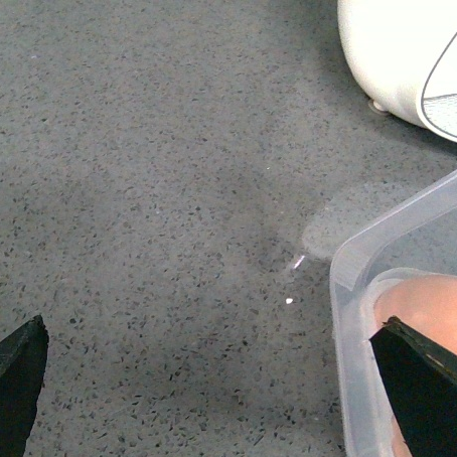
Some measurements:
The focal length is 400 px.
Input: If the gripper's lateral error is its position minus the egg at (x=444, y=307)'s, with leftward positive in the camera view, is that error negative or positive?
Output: positive
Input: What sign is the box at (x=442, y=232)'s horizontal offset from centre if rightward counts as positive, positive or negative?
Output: positive
